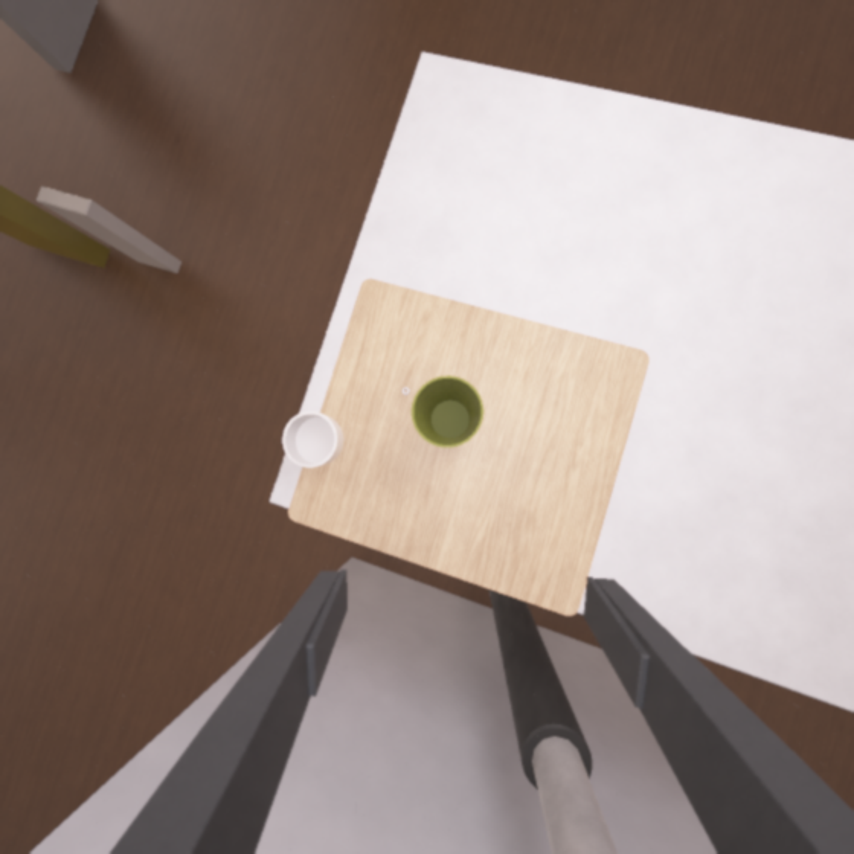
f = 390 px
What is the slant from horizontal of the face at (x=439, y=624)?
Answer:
90 degrees
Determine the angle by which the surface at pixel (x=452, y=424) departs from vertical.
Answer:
90 degrees
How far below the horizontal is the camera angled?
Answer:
83 degrees
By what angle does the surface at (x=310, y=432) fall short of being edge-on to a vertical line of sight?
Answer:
89 degrees
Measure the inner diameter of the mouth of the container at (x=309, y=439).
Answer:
7.2 centimeters
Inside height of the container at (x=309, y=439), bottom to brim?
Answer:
3.2 centimeters
